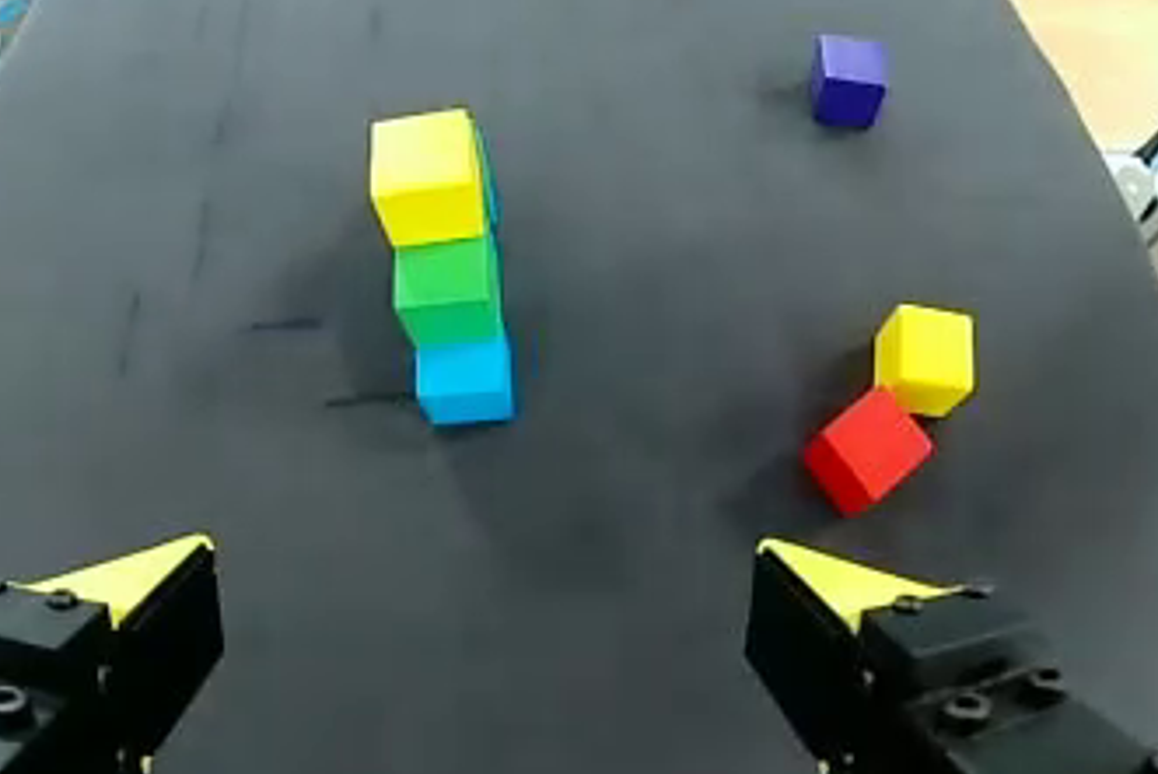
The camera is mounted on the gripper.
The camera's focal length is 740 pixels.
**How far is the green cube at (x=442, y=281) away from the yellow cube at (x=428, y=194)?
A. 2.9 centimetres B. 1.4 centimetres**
A.

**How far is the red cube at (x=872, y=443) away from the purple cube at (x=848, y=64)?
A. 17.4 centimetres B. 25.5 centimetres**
A.

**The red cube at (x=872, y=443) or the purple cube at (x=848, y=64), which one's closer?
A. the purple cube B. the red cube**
B.

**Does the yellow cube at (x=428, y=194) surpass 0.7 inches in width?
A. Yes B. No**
A.

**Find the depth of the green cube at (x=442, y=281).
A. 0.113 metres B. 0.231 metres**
B.

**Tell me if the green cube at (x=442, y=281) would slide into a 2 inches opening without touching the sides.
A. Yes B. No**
A.

